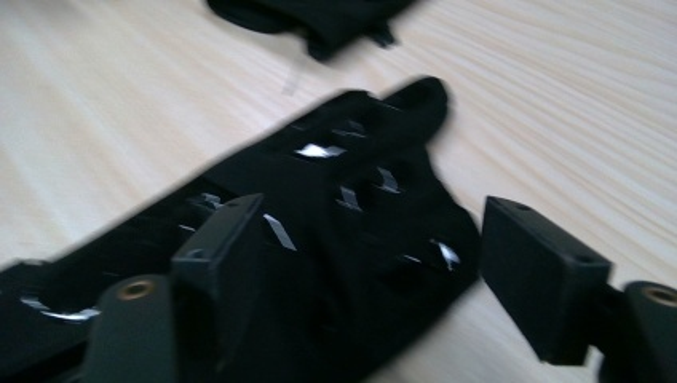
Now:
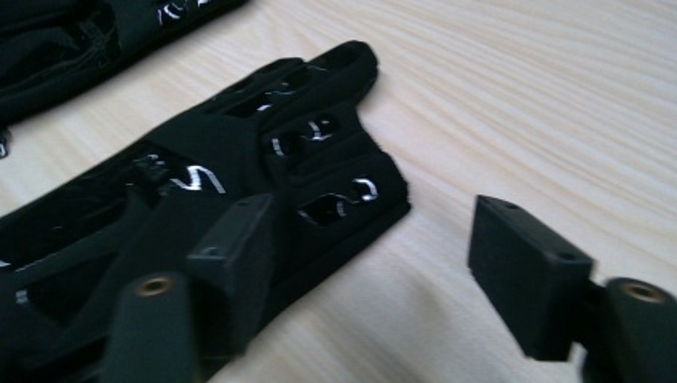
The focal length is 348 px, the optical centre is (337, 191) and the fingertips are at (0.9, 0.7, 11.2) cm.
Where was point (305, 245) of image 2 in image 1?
[380, 316]
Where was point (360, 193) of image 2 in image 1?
[439, 258]
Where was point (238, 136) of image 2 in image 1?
[306, 181]
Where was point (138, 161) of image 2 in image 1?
[192, 201]
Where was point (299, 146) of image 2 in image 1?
[370, 196]
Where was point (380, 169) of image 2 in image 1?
[459, 228]
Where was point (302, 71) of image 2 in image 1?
[375, 110]
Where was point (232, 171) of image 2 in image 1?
[300, 222]
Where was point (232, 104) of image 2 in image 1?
[297, 143]
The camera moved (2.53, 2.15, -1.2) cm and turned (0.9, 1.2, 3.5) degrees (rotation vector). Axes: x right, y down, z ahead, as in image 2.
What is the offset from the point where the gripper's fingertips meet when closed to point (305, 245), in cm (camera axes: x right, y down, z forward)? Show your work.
Match in image 1: (380, 316)
Lens distortion: small
Without the rotation = (380, 316) rotated by (-0.9, -1.2, -3.5) degrees = (381, 319)
Parallax in x = 381 − 305 = 76 px
Pixels from centre = 381 − 337 = 44 px
Depth = (focal length × move right − pixels from centre × move ahead) ÷ parallax = (348 × 2.53 − 44 × (-1.2)) ÷ 76 = (880.44 − (-52.8)) ÷ 76 = 933.24 ÷ 76 = 12.3 cm
Right of the camera = (x − centre x) × depth ÷ focal length = (305 − 337) × 12.3 ÷ 348 = -1.1 cm
Down from the camera = (y − centre y) × depth ÷ focal length = (245 − 191) × 12.3 ÷ 348 = 1.9 cm
Offset = (right, down, depth) − fingertips = (-1.1, 1.9, 12.3) − (0.9, 0.7, 11.2) = (-2.0, 1.2, 1.1) cm
If I closed now, would that point be between the fingertips? maybe
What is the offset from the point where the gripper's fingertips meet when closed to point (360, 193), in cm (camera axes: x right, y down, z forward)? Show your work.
Match in image 1: (439, 258)
Lens distortion: small
Without the rotation = (439, 258) rotated by (-0.9, -1.2, -3.5) degrees = (435, 257)
Parallax in x = 435 − 360 = 75 px
Pixels from centre = 435 − 337 = 98 px
Depth = (focal length × move right − pixels from centre × move ahead) ÷ parallax = (348 × 2.53 − 98 × (-1.2)) ÷ 75 = (880.44 − (-117.6)) ÷ 75 = 998.04 ÷ 75 = 13.3 cm
Right of the camera = (x − centre x) × depth ÷ focal length = (360 − 337) × 13.3 ÷ 348 = 0.9 cm
Down from the camera = (y − centre y) × depth ÷ focal length = (193 − 191) × 13.3 ÷ 348 = 0.1 cm
Offset = (right, down, depth) − fingertips = (0.9, 0.1, 13.3) − (0.9, 0.7, 11.2) = (0.0, -0.6, 2.1) cm
If I closed now, would that point be between the fingertips? no
